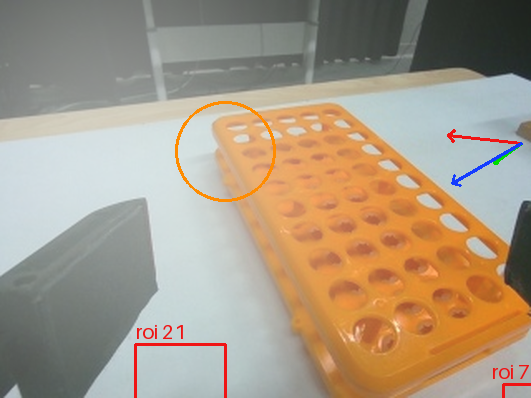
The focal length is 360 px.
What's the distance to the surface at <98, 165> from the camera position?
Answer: About 13.2 inches
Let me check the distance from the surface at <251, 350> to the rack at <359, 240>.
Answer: About 3.3 inches
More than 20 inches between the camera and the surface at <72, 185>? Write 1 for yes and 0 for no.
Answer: 0
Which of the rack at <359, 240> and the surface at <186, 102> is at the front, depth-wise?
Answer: The rack at <359, 240>
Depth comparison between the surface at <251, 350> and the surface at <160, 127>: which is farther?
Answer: The surface at <160, 127>
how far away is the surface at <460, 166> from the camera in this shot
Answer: About 13.8 inches
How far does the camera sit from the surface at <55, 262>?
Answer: About 2.5 inches
